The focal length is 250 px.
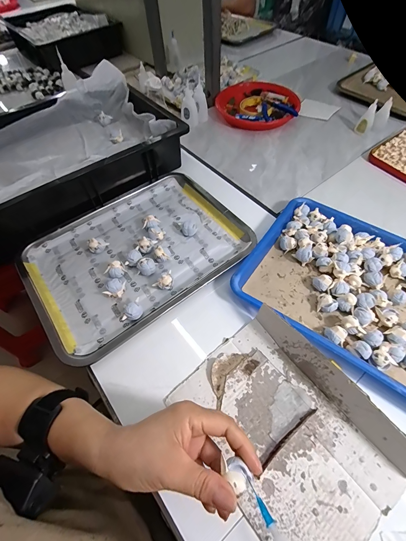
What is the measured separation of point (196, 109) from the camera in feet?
2.086

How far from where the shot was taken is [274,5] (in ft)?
6.487

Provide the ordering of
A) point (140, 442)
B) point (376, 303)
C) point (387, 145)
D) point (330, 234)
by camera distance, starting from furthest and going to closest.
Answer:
1. point (387, 145)
2. point (330, 234)
3. point (376, 303)
4. point (140, 442)

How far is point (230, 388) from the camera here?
0.318 meters

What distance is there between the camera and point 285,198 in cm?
50.3

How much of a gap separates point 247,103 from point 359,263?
1.735 feet

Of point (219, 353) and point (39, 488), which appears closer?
point (39, 488)

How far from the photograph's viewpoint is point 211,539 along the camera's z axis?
254 mm

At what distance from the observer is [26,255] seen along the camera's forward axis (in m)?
0.445

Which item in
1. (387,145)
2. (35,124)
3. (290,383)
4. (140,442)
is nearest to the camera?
(140,442)

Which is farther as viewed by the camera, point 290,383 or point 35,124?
point 35,124

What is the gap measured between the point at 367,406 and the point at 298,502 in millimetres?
124

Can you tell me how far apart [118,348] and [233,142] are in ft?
1.729

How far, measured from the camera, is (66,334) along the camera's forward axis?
36.0cm

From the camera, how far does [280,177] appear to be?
21.05 inches

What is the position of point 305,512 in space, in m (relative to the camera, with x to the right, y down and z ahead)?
(0.105, 0.249, 0.260)

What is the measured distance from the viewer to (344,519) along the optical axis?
257 mm

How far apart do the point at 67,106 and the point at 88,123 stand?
0.193ft

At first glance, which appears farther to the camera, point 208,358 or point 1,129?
point 1,129

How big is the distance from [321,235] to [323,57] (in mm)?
798

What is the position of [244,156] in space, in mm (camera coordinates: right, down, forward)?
(95, -260, 577)

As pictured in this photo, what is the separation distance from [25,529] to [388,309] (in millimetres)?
436

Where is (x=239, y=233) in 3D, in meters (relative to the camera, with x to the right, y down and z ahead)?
(0.065, -0.065, 0.443)
